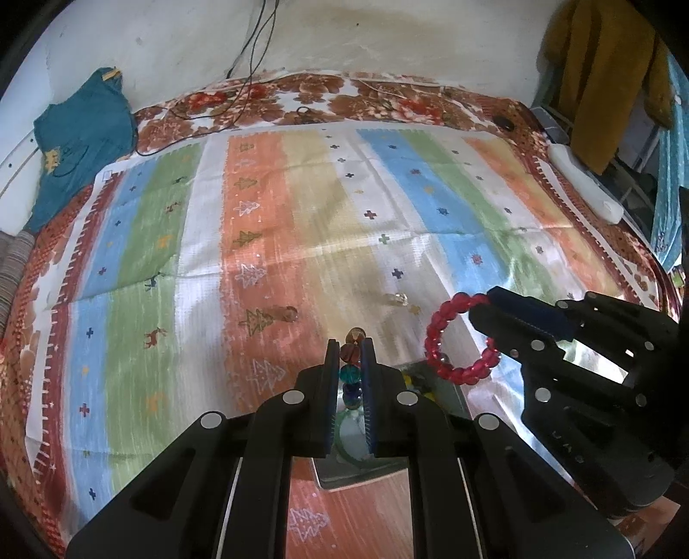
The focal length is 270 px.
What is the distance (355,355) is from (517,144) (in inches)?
39.27

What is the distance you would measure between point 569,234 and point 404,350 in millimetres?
565

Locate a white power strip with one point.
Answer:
(586,185)

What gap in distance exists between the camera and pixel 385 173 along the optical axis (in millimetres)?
479

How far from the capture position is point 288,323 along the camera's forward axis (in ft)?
0.977

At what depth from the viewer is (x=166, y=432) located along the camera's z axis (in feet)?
0.645

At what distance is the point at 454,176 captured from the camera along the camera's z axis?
1.711 ft

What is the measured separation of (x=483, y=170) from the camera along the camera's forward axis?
1.869 ft

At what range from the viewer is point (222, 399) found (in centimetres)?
23.1

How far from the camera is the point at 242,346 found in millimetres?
271

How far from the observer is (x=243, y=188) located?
16.28 inches

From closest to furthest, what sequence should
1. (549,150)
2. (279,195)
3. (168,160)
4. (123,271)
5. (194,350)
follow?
(194,350)
(123,271)
(279,195)
(168,160)
(549,150)

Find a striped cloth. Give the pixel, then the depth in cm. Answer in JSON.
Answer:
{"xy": [302, 224], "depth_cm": 38.3}

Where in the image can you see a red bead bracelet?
(459, 340)

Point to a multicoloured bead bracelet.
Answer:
(351, 372)

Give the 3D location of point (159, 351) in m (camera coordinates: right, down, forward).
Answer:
(-0.225, 0.081, 0.247)

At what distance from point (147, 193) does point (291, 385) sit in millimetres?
466

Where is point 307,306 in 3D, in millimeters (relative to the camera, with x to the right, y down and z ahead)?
(-50, 28, 313)

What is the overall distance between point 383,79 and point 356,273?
809mm

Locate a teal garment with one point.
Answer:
(82,142)

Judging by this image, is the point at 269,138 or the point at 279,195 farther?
the point at 269,138

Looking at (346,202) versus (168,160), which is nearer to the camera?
(346,202)
